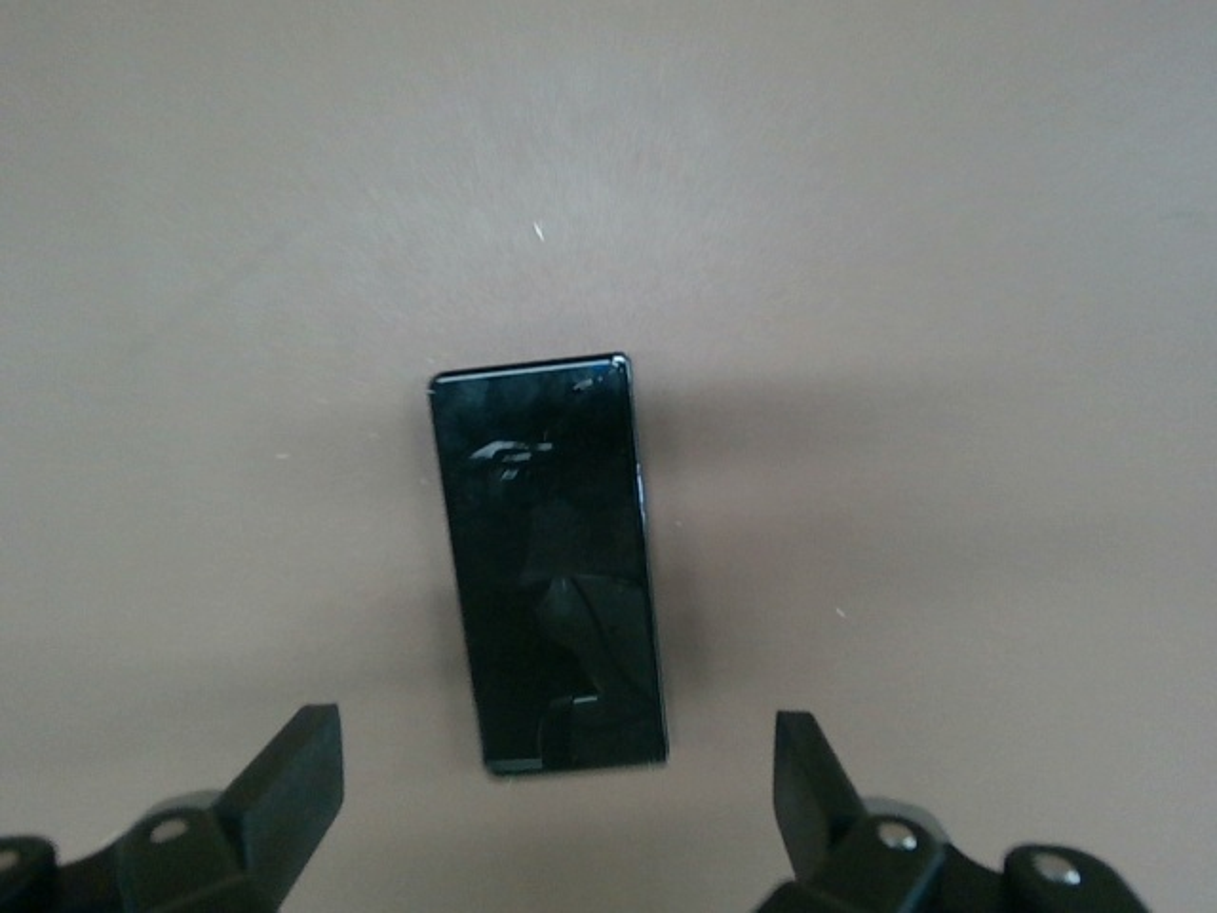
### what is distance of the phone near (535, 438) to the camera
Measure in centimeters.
The estimated depth of the phone near (535, 438) from the camera is 25.6 cm.

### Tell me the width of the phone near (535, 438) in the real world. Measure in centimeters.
The span of the phone near (535, 438) from edge to edge is 6.8 cm.

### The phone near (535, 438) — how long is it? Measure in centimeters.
The longest measurement of the phone near (535, 438) is around 15.4 cm.

